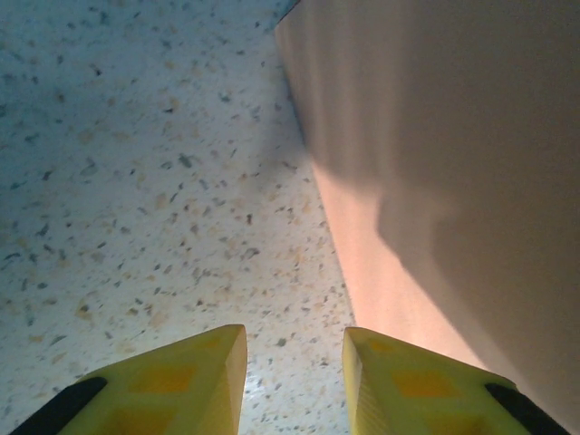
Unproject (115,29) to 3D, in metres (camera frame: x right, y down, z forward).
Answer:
(-0.050, -0.054, 0.100)

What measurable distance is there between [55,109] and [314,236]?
0.307 feet

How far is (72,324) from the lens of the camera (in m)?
0.094

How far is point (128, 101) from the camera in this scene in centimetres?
10.2

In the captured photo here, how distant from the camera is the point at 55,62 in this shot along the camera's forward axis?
0.092 m

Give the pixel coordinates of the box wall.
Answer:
(453, 181)

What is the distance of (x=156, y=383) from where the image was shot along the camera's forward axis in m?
0.070

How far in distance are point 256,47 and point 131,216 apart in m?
0.073

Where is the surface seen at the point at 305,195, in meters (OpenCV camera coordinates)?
(0.006, -0.008, 0.139)

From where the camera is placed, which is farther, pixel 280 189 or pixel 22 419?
pixel 280 189

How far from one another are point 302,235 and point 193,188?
0.046 metres

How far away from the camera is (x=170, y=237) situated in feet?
0.359

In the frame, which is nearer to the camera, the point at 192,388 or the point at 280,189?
the point at 192,388

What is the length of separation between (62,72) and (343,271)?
11.6 cm

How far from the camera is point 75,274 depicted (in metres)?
0.095

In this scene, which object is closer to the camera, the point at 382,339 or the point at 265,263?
the point at 382,339

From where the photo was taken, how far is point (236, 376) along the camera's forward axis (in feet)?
0.265

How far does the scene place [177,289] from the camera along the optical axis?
0.362 feet
